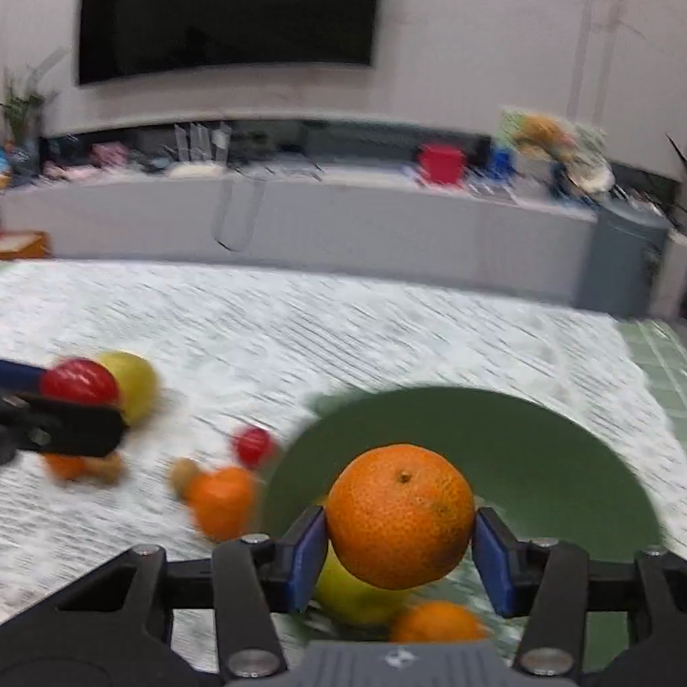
**Turn the image a quarter turn counterclockwise. Which of the red fruit at <83, 382> or the orange at <400, 509> would then be further right?**
the orange

**If the wrist camera were aimed at the red fruit at <83, 382>, which way should it pan to aim at the orange at <400, 509>, left or right?**
right

**Which of the yellow fruit at <135, 375> or the orange at <400, 509> would a right-to-left scan of the image pass over second?**
the yellow fruit

**To slide the yellow fruit at <135, 375> to the nearest side edge of the photo, which way should it move, right or left?**
left

